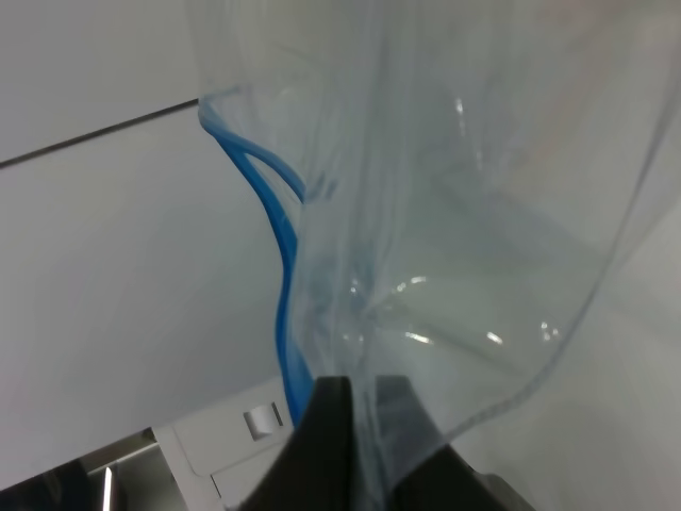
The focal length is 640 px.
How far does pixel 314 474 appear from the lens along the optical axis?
8.4 cm

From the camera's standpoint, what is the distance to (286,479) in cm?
8.3

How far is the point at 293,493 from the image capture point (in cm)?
8.0

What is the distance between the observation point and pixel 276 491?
8.0 cm

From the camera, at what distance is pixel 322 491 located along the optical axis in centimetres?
8.3

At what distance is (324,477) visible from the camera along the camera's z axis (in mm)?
87
